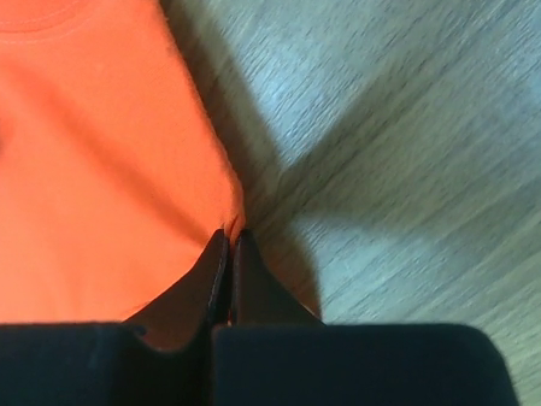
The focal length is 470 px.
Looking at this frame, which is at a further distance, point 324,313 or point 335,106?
point 324,313

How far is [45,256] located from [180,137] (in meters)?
0.093

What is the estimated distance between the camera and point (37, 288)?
21.0cm

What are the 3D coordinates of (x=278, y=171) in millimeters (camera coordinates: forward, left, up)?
(146, -3, 10)

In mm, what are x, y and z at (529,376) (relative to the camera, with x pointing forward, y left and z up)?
(151, -80, -54)

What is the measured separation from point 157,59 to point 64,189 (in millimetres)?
69

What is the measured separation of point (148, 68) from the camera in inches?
5.57

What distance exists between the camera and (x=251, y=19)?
0.127 metres

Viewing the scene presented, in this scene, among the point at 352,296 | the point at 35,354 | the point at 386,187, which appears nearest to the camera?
the point at 35,354

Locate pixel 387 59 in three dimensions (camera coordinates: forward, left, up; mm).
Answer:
(121, -30, 37)

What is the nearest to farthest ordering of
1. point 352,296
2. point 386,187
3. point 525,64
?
point 525,64, point 386,187, point 352,296

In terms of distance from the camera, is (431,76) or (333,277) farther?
(333,277)

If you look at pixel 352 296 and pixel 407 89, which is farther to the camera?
pixel 352 296

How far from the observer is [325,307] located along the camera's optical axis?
164mm

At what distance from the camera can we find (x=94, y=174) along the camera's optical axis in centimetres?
16.7

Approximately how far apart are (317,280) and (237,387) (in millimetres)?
130

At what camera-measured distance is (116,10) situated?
0.441 feet

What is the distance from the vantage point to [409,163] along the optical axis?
0.434ft

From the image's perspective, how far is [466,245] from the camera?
0.452 feet

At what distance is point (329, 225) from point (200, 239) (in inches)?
1.78

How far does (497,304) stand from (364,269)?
39 millimetres

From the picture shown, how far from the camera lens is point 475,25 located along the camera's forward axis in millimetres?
112

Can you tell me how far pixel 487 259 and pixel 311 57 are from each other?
0.250ft
